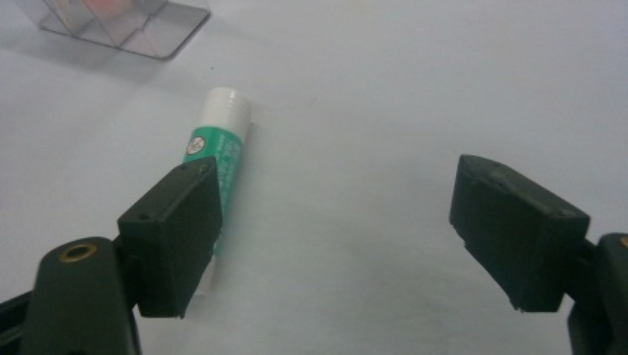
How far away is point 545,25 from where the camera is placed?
0.681 ft

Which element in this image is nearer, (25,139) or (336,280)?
(336,280)

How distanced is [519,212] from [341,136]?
109 mm

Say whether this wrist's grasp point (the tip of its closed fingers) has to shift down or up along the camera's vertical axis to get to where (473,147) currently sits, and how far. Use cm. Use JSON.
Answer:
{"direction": "up", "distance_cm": 2.2}

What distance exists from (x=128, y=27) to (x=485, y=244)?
0.227m

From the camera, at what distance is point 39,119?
19.6cm

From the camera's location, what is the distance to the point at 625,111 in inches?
6.68

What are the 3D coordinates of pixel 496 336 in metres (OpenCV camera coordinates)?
(0.070, 0.061, 0.121)

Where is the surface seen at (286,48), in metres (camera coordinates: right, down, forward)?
(-0.018, -0.086, 0.214)

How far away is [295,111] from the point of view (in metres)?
0.185

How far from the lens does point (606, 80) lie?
0.595ft

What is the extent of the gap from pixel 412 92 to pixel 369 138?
4.2cm

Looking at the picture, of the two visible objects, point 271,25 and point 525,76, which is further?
point 271,25

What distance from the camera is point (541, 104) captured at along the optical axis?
17.6cm

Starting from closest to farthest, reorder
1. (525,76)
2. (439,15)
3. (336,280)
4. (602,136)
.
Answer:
(336,280) → (602,136) → (525,76) → (439,15)

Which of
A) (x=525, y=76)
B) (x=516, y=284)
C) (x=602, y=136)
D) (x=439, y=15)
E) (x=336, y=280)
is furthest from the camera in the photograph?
(x=439, y=15)

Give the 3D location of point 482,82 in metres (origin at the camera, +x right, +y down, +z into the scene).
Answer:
(0.098, -0.056, 0.187)

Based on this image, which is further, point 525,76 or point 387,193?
point 525,76

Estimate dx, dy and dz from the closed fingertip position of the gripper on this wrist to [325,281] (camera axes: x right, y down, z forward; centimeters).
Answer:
(-0.4, 3.8, 2.3)

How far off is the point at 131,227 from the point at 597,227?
178mm

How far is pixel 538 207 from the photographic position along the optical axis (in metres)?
0.069

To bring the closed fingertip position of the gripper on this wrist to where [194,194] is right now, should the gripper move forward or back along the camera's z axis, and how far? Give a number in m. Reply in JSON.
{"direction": "back", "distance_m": 0.031}

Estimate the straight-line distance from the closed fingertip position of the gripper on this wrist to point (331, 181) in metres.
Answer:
0.048

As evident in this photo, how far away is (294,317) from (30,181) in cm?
16.1

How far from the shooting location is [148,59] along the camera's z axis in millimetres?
217

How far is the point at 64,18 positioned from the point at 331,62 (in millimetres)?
185

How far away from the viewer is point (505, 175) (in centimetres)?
8.3
